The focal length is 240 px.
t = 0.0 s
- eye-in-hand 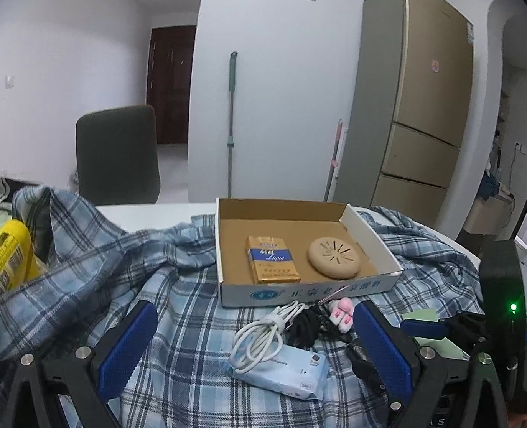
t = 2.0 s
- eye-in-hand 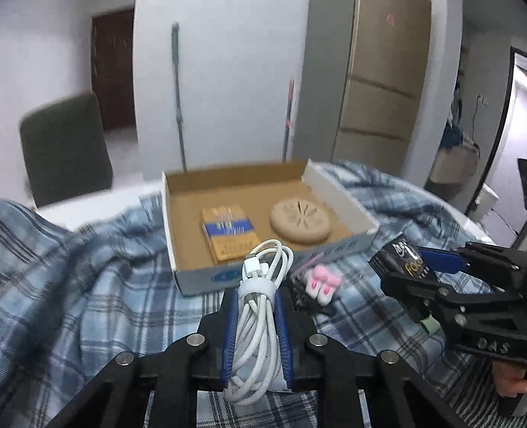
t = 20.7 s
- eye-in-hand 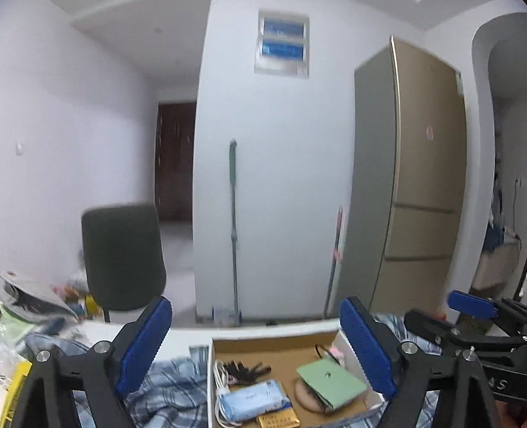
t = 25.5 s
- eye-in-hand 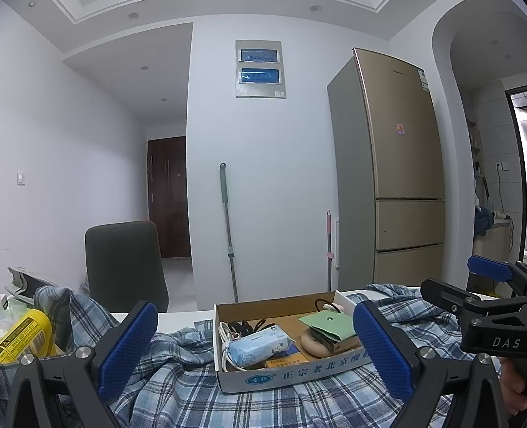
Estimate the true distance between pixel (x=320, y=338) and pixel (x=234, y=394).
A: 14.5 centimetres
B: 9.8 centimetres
A
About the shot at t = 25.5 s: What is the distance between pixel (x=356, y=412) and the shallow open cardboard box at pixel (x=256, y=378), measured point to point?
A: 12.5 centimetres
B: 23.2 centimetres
A
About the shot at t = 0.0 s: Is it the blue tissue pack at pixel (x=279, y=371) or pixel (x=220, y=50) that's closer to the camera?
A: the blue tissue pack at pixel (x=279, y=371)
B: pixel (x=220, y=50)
A
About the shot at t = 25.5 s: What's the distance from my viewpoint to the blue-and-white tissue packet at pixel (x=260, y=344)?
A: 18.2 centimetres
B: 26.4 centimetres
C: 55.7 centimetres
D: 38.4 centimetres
B
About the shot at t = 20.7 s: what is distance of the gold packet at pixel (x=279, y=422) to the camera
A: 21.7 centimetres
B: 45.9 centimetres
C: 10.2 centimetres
A
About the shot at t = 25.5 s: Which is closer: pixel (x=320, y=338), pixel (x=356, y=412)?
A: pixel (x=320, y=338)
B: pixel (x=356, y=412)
B
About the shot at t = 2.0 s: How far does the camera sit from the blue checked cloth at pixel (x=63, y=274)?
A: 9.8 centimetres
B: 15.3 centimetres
B
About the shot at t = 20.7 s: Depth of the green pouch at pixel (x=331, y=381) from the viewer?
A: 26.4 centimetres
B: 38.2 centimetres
A
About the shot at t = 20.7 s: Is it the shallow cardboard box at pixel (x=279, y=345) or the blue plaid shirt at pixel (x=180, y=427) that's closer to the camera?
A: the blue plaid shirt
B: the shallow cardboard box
A
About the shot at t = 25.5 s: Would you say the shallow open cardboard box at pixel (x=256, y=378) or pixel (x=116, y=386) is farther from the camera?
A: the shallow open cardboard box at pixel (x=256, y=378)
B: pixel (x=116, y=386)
A
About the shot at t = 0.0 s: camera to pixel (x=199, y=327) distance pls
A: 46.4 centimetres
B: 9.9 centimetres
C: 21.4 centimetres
C
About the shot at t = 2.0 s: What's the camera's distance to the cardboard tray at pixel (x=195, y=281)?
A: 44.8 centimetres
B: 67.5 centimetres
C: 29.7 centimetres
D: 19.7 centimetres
D
